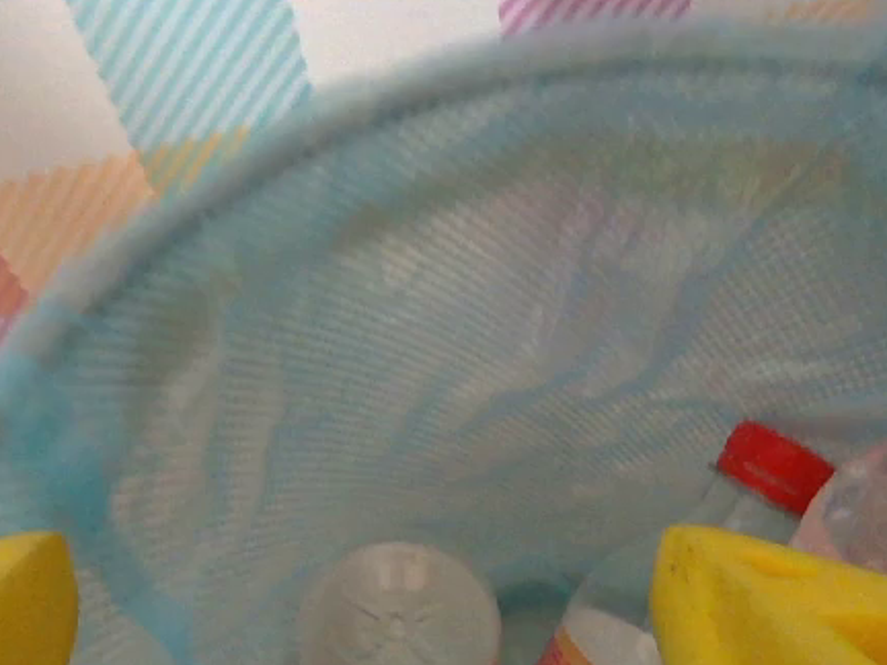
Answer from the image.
Q: Pushing the orange-label bottle located at (399, 635) in a straight line until it touches the red-cap bottle located at (773, 466): which way does the orange-label bottle located at (399, 635) travel in the camera's view, left or right?
A: right
Q: Answer true or false: the orange-label bottle located at (399, 635) is to the right of the red-cap bottle located at (773, 466).
A: false
